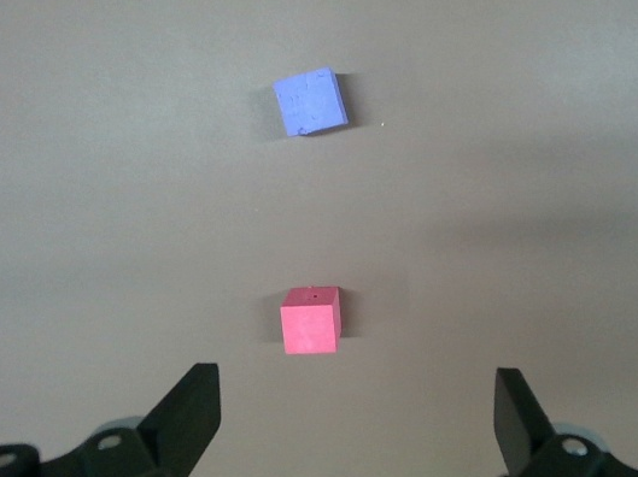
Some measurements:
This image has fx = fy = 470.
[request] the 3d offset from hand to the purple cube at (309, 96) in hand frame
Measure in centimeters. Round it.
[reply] left by 7 cm, up by 16 cm, forward by 34 cm
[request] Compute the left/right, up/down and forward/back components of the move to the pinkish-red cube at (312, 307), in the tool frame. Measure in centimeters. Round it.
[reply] left by 7 cm, down by 7 cm, forward by 36 cm
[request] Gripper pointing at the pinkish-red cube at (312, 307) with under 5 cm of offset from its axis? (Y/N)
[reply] N
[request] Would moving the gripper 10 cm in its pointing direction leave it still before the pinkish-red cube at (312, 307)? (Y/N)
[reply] Y
